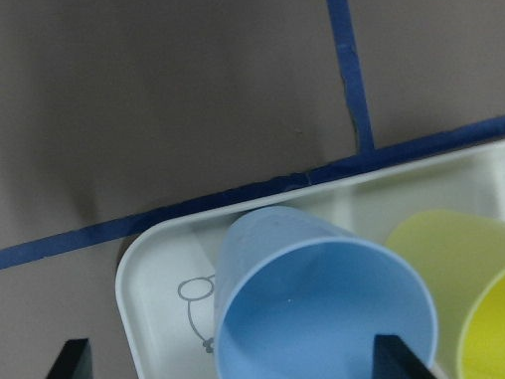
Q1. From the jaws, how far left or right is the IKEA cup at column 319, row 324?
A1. right: 0.043 m

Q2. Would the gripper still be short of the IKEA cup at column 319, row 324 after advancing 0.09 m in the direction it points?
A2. no

